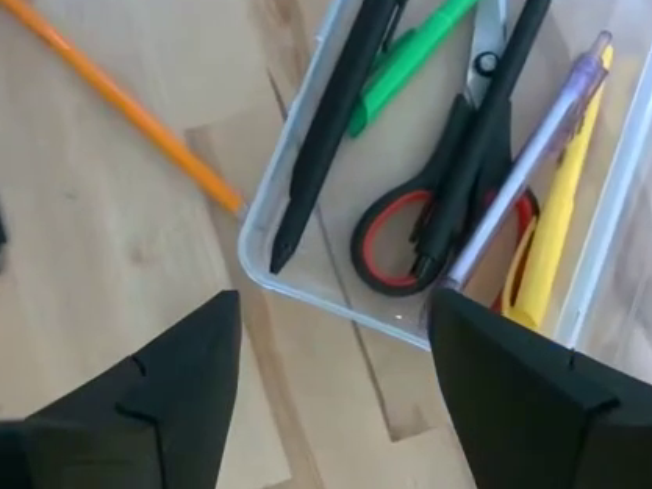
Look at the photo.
<question>Across and up/down, how far is the green pen located at <429, 30> from where the TCP is pointing?
1: right: 46 millimeters / up: 61 millimeters
2: right: 46 millimeters / down: 61 millimeters
3: left: 46 millimeters / down: 61 millimeters
4: left: 46 millimeters / up: 61 millimeters</question>
<answer>1: right: 46 millimeters / up: 61 millimeters</answer>
<question>How far are the tips of the gripper jaws from the yellow pen located at <560, 214>?
1: 137 millimeters
2: 227 millimeters</question>
<answer>1: 137 millimeters</answer>
<question>I'd like to know the vertical offset, gripper frame, from my fingers' line to the box located at <648, 121>.
1: up: 23 millimeters
2: down: 23 millimeters</question>
<answer>1: up: 23 millimeters</answer>
